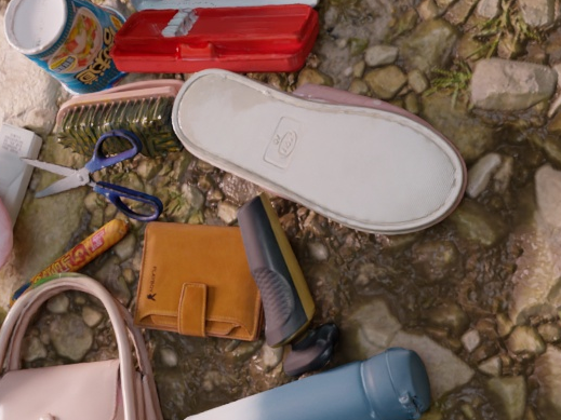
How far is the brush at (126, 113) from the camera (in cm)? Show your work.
Edges: (53, 125), (172, 125)
Real size across the line of sight ≈ 11.7 cm
Size in the image = 172 - 53 = 119 px
Focal length ≈ 990 px
Depth = focal length × real size / size in the image = 990 × 11.7 / 119 = 97.3 cm
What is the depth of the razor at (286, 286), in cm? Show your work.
Edges: (239, 210), (322, 368)
Real size across the line of sight ≈ 15.8 cm
Size in the image = √((322 - 239)² + (368 - 210)²) = 178 px
Depth = focal length × real size / size in the image = 990 × 15.8 / 178 = 87.9 cm
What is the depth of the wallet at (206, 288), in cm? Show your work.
Edges: (134, 306), (262, 306)
Real size across the line of sight ≈ 12.1 cm
Size in the image = 262 - 134 = 128 px
Depth = focal length × real size / size in the image = 990 × 12.1 / 128 = 93.6 cm
